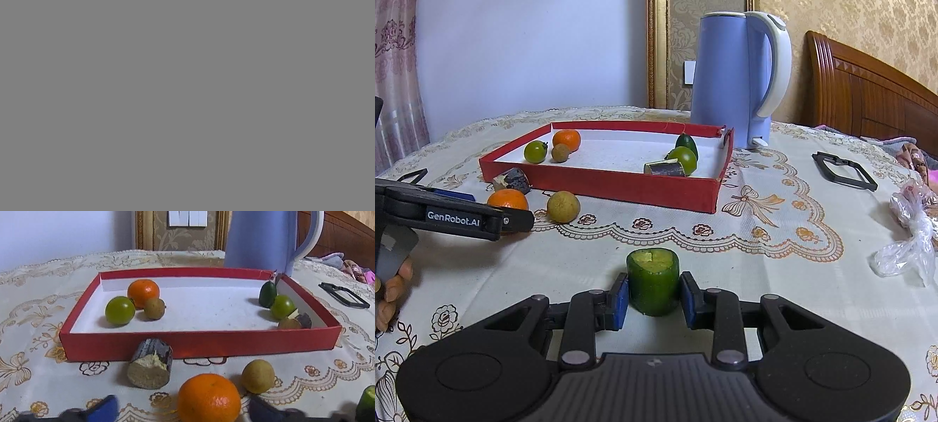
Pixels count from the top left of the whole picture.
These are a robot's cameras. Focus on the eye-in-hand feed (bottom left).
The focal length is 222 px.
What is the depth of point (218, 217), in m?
0.864
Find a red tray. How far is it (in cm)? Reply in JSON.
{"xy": [199, 344], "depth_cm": 20.7}
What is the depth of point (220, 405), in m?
0.134
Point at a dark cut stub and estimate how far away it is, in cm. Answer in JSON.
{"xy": [150, 368], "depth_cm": 16.9}
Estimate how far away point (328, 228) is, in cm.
107.2
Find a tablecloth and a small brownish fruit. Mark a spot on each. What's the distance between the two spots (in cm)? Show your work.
Tablecloth: at (12, 341), depth ≈ 23.0 cm
Small brownish fruit: at (257, 376), depth ≈ 17.0 cm
Offset across the image ≈ 28.9 cm
Depth offset = 23.0 − 17.0 = 6.0 cm
Distance = √(offset across the image² + depth offset²) = √(28.9² + 6.0²) = 29.5 cm
